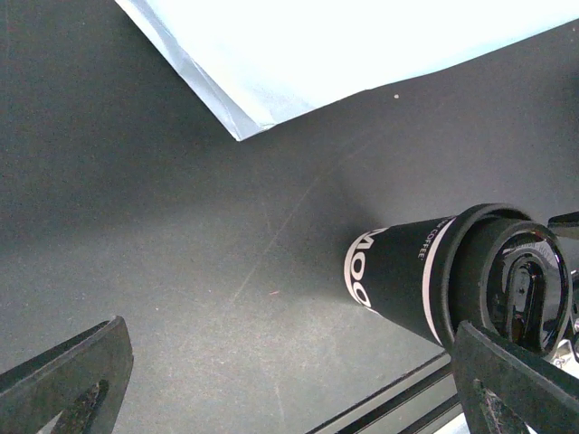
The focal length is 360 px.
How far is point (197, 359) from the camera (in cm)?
22.6
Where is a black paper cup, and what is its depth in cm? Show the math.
Position in the image: (404, 273)
Opposite edges: (454, 334), (460, 214)
Apparent size = sqrt((460 - 454)^2 + (334 - 214)^2) = 120 px
Physical size ≈ 6.0 cm
Depth = focal length * physical size / apparent size = 360 * 6.0 / 120 = 18.0 cm
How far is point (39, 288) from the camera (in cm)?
19.4
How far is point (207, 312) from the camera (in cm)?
23.0
